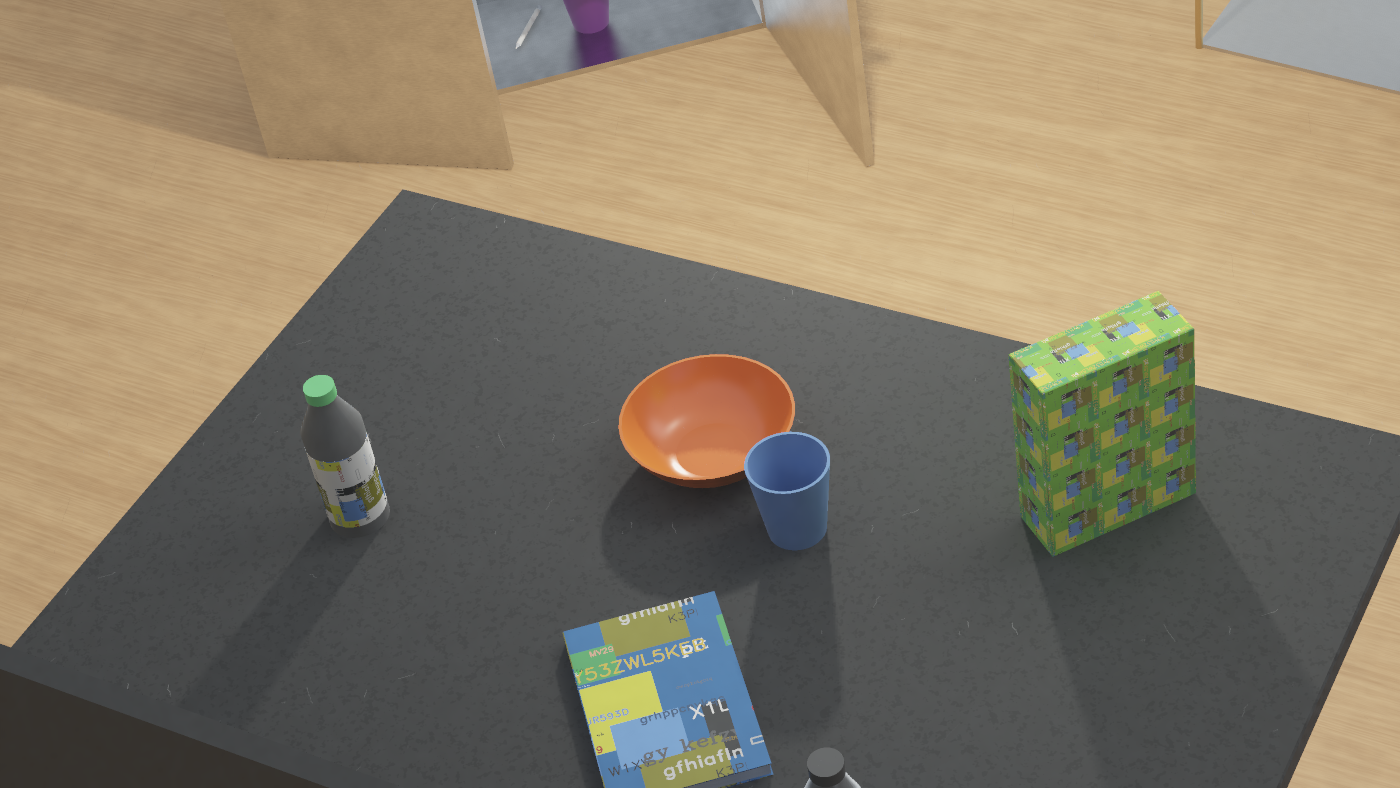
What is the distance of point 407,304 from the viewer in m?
2.90

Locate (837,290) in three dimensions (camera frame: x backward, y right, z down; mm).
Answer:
(-3947, 200, -151)

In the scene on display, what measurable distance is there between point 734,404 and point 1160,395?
46.1cm

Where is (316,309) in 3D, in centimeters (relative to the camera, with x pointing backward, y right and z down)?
(-291.1, -41.2, -9.1)

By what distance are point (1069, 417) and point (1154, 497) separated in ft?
0.57

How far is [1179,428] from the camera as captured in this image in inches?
97.67

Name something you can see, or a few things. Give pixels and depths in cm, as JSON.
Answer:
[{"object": "cup", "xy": [791, 487], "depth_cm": 258.8}, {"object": "bottle", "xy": [342, 461], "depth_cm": 258.4}]

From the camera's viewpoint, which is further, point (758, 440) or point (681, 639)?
point (758, 440)

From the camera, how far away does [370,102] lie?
421.7 cm

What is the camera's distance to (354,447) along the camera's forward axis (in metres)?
2.58

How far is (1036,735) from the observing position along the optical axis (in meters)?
2.37

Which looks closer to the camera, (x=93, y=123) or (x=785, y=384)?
(x=785, y=384)

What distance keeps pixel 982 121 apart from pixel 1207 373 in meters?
0.66

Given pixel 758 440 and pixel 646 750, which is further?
pixel 758 440

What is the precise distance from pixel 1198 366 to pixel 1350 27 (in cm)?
78.8

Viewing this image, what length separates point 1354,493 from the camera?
2524mm

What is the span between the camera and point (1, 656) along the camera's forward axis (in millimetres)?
2007

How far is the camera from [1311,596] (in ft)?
8.01
